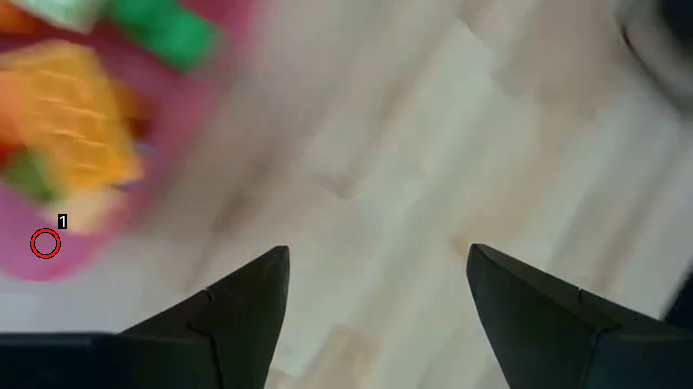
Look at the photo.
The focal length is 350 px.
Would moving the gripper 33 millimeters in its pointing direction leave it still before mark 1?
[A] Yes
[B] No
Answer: [A] Yes
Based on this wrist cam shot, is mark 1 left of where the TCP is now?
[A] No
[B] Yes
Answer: [B] Yes
